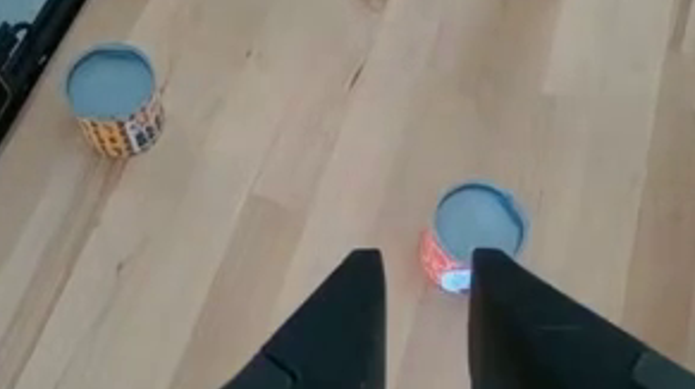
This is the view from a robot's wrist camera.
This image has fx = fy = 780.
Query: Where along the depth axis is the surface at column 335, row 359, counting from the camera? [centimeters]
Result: 7.1 cm, roughly.
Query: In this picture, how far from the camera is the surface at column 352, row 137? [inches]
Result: 23.6 in or so.
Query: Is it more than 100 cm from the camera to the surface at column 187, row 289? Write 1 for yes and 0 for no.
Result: 0
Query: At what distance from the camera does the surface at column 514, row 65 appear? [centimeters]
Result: I'd say 63.8 cm.
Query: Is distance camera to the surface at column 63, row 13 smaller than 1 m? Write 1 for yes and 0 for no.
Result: 1
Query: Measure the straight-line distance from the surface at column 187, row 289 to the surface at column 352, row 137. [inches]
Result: It comes to 6.8 in.
